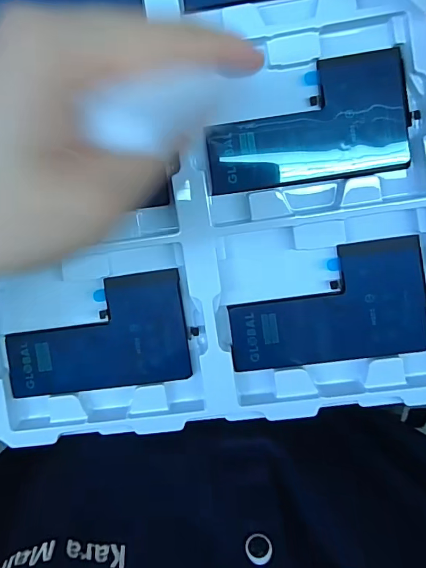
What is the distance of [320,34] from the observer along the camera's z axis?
21.1 cm

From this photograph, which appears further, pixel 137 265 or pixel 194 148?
pixel 137 265

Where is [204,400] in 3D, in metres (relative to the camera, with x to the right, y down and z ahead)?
(-0.006, 0.064, 0.255)

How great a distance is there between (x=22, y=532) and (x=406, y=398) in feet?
0.681

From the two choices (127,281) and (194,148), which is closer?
(194,148)

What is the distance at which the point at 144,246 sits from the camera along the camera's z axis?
0.237 meters

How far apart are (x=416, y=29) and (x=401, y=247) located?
0.116 meters

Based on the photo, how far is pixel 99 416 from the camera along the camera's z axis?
260 millimetres

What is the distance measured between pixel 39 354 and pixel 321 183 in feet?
0.631

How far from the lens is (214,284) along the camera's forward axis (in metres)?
0.237

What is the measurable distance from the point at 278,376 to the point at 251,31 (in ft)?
0.635

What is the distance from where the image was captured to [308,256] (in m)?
0.244

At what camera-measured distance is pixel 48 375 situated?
255 mm

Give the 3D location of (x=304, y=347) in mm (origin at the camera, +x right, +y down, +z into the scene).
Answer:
(51, 34, 252)

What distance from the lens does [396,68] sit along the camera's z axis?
0.714 feet

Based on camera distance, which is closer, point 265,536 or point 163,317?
point 265,536

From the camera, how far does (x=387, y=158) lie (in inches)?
8.96

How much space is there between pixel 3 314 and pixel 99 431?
0.090m

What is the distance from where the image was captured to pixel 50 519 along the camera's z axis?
0.218 meters

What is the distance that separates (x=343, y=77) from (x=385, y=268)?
108 mm

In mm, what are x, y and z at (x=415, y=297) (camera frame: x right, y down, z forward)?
(111, 5, 247)
